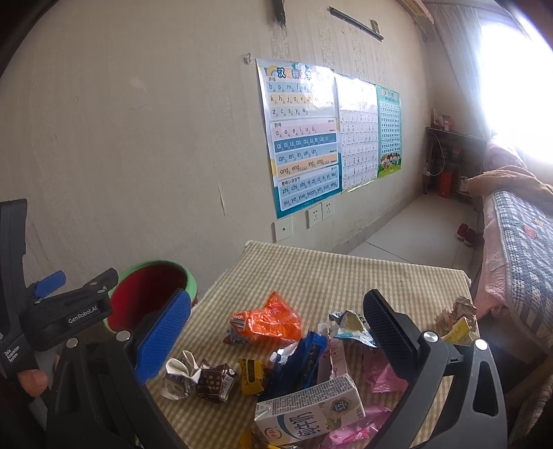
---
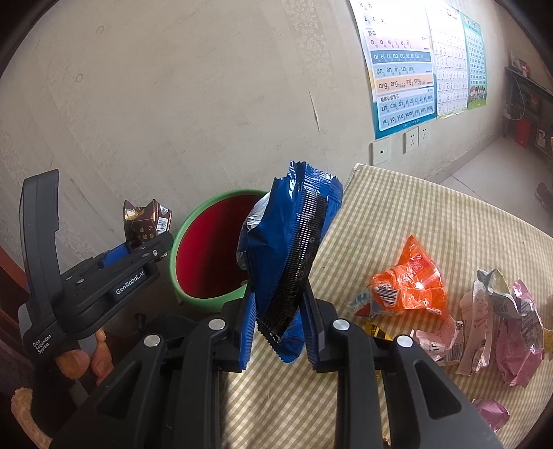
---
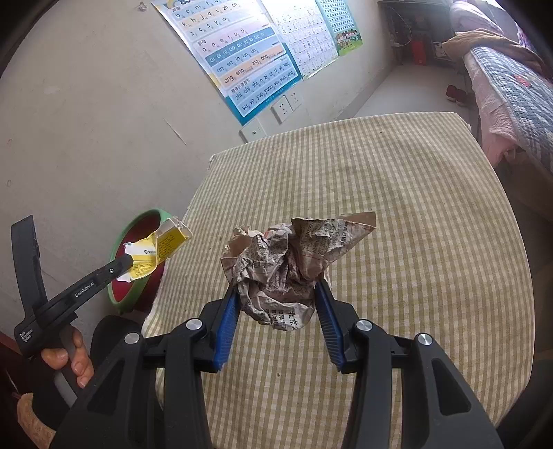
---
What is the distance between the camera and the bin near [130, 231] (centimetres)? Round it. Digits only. 46
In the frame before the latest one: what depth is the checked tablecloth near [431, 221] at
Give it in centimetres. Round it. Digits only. 27
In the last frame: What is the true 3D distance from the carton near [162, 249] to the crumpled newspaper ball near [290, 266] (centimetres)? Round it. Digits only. 22
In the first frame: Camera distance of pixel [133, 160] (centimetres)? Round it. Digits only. 44
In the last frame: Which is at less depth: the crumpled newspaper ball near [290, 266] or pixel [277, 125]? crumpled newspaper ball near [290, 266]
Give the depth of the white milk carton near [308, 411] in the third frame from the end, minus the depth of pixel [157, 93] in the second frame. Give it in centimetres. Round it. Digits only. -15
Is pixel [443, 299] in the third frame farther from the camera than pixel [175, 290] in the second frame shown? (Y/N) N
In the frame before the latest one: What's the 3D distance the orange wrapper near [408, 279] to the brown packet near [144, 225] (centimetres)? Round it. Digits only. 28
